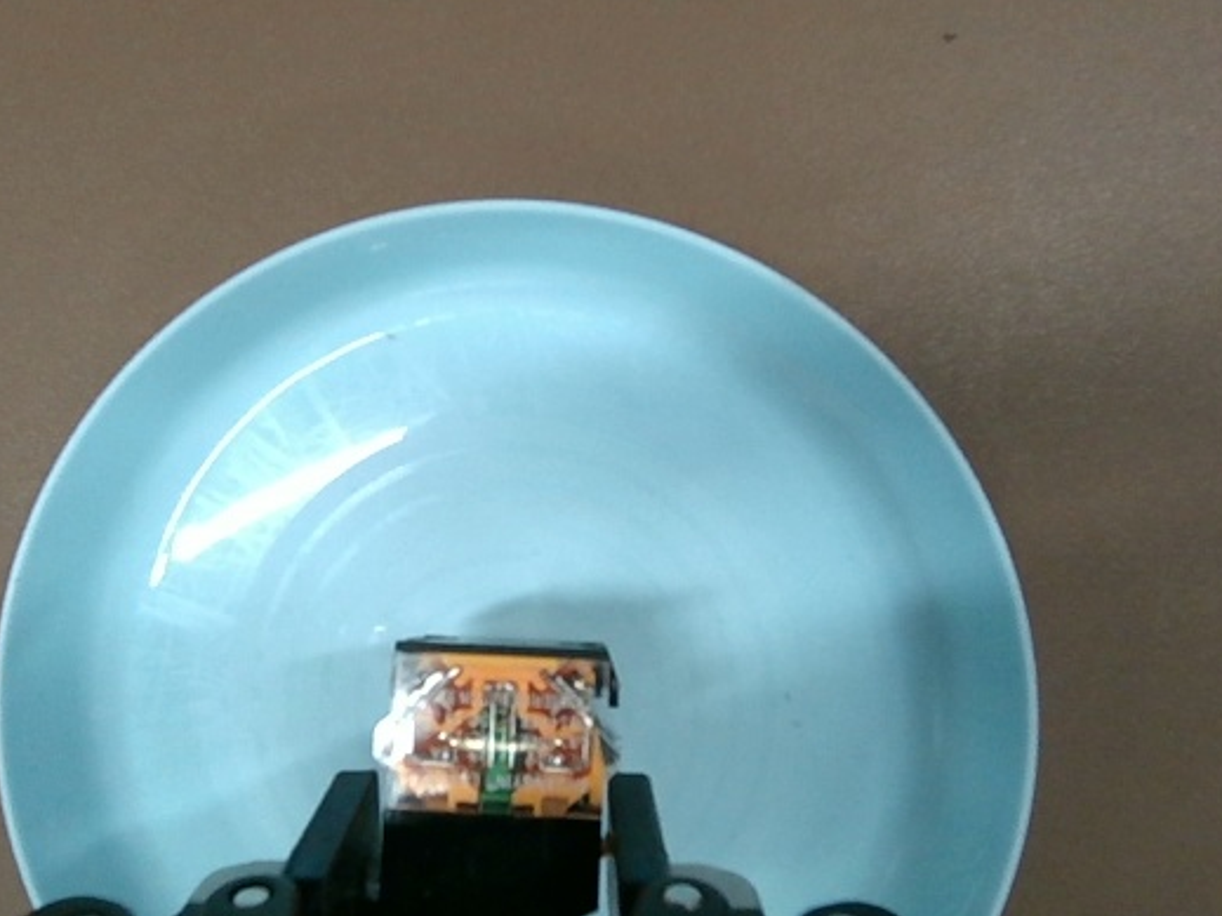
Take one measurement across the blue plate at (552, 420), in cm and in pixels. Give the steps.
True span ≈ 17.6 cm
Edges: (21, 545), (1018, 597)
Span in pixels = √((1018 - 21)² + (597 - 545)²) = 998 px
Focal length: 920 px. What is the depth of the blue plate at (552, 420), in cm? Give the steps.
Depth = focal length · true span / span in pixels = 920 · 17.6 / 998 = 16.2 cm
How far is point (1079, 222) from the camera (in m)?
0.173
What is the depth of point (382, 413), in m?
0.171
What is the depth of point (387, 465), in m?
0.172
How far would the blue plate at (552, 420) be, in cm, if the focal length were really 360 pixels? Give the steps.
Depth = focal length · true span / span in pixels = 360 · 17.6 / 998 = 6.3 cm
